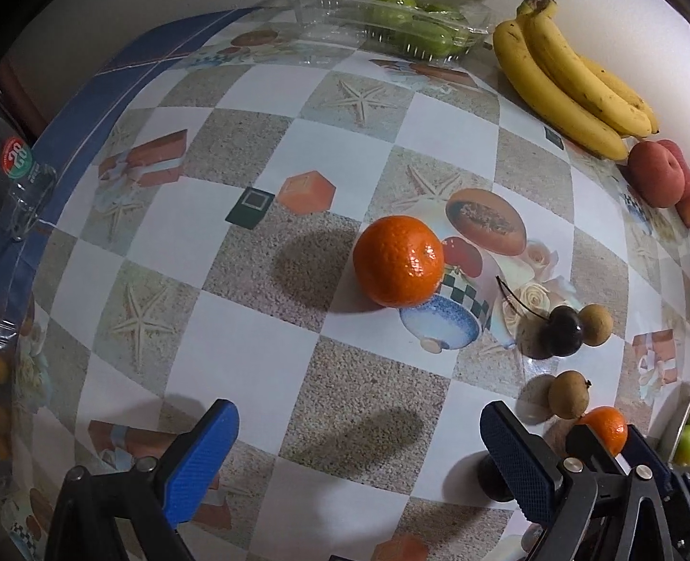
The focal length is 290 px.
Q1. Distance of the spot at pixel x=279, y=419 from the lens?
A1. 4.8 inches

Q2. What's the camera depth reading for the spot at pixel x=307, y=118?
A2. 6.9 inches

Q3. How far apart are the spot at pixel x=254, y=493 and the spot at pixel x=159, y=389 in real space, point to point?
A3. 2.8 inches

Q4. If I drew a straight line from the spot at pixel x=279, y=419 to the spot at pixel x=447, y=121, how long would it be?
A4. 8.3 inches

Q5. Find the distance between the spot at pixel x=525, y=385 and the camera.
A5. 5.0 inches

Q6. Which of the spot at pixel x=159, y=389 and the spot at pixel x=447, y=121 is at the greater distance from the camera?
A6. the spot at pixel x=447, y=121

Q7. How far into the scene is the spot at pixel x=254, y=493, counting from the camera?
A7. 4.3 inches

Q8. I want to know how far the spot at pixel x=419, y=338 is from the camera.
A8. 5.3 inches

